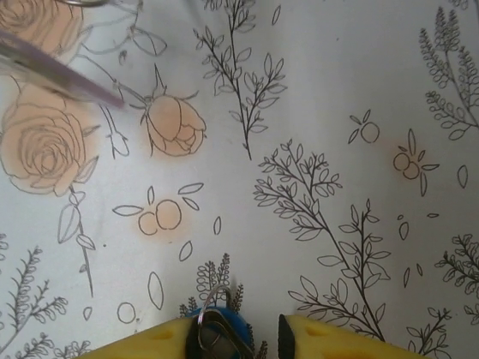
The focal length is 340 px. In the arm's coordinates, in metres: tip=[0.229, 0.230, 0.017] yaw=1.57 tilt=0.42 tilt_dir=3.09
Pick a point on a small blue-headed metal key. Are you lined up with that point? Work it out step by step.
Small blue-headed metal key: pixel (220, 343)
Going straight down, the gripper lands at: (239, 325)
Offset right in the picture ~ -0.006 m
Offset up in the picture ~ -0.006 m
Picture right, in the arm's axes = (cos(yaw), sin(yaw)) = (cos(1.57), sin(1.57)) = (0.001, 1.000)
Picture up, in the arm's axes = (-sin(yaw), cos(yaw)) = (-1.000, 0.001)
Move = offset right * picture right + offset up * picture up = -0.006 * (0.001, 1.000) + (-0.006) * (-1.000, 0.001) = (0.006, -0.006) m
New position = tip + move = (0.229, 0.230) + (0.006, -0.006) = (0.235, 0.224) m
Length of the move = sqrt(0.006**2 + (-0.006)**2) = 0.008 m
Lined up (within 0.02 m)? 0.008 < 0.02, so yes
